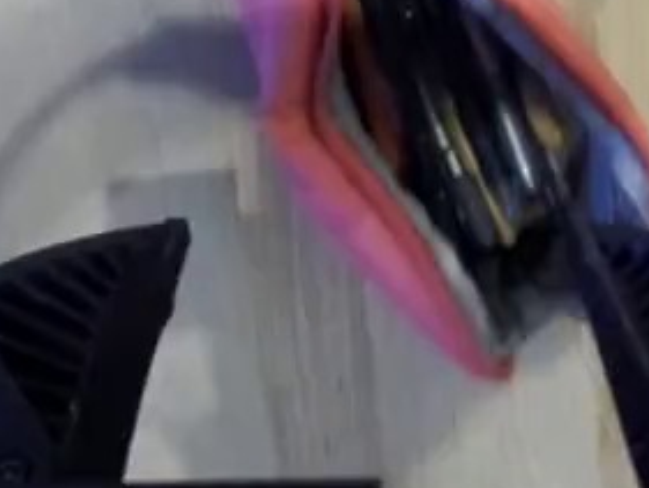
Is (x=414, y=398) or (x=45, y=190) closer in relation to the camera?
(x=45, y=190)

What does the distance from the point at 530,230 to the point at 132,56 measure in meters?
0.16

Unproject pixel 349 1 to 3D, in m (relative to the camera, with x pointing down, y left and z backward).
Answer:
(-0.080, -0.008, -0.274)

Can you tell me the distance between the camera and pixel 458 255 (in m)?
0.30

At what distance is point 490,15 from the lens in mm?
227

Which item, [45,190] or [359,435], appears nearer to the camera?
[45,190]

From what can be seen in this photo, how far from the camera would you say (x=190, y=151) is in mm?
325

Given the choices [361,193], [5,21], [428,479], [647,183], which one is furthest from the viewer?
[428,479]

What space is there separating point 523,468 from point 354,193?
0.574 ft

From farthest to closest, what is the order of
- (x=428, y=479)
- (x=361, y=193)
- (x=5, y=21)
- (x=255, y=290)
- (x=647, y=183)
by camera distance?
(x=428, y=479) → (x=255, y=290) → (x=5, y=21) → (x=361, y=193) → (x=647, y=183)

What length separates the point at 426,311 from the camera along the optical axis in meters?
0.27

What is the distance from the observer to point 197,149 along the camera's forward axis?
32.5 centimetres

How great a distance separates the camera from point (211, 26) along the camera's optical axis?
1.024 feet

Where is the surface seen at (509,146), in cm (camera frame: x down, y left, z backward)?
(-3.4, -6.5, -29.2)

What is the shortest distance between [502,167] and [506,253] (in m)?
0.03

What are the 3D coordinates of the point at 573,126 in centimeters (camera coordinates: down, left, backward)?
(-4.1, -8.6, -28.4)

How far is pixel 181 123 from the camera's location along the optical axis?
32.2 centimetres

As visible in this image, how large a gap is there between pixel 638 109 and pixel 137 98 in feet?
0.65

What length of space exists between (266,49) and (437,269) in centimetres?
8.7

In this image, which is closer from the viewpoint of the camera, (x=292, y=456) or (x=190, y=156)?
(x=190, y=156)

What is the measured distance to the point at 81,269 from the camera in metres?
0.17

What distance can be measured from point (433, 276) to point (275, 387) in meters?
0.11

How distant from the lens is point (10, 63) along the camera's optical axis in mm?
312
